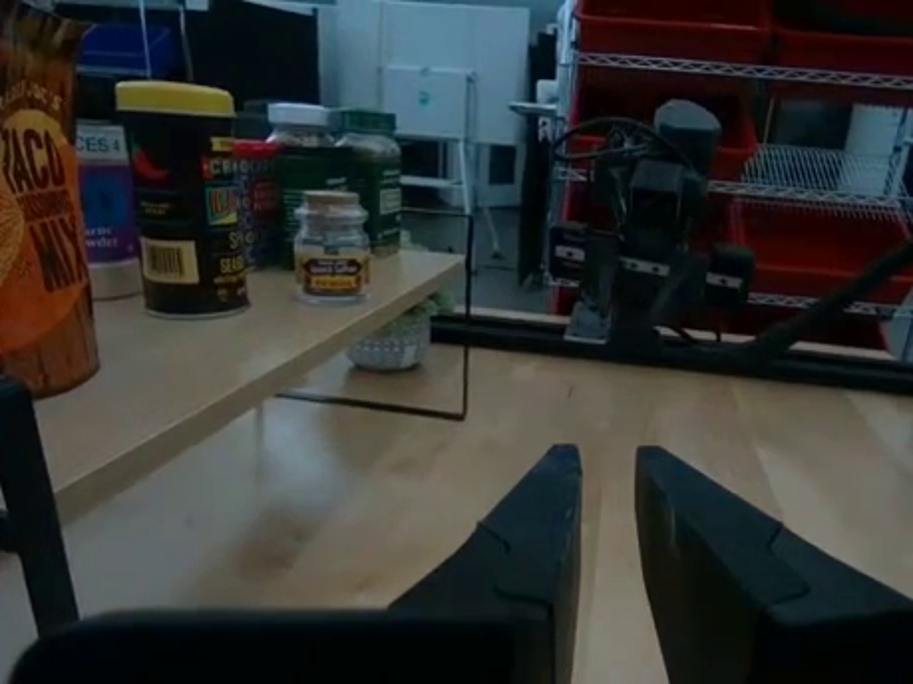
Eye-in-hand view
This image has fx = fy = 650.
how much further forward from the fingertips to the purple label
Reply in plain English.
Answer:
The purple label is 23.2 cm ahead.
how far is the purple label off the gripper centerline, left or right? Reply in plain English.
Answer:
23.4 cm left or so.
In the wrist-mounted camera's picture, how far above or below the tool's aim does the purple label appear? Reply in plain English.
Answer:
You need 3.4 cm up.
